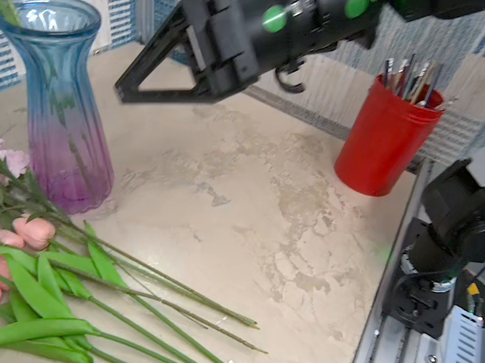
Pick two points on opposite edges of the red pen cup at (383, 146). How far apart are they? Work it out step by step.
Actual size: about 14.9 cm
Edge pixels: (362, 192), (406, 101)
Size in the image = sqrt((406 - 362)^2 + (192 - 101)^2) = 101 px
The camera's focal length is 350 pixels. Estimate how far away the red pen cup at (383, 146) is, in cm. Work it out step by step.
Depth = focal length * actual size / size in the image = 350 * 14.9 / 101 = 51.6 cm
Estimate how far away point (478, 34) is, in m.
0.562
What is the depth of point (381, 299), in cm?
45.7
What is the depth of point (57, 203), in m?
0.451
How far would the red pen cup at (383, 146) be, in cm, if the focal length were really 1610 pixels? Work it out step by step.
Depth = focal length * actual size / size in the image = 1610 * 14.9 / 101 = 237.5 cm
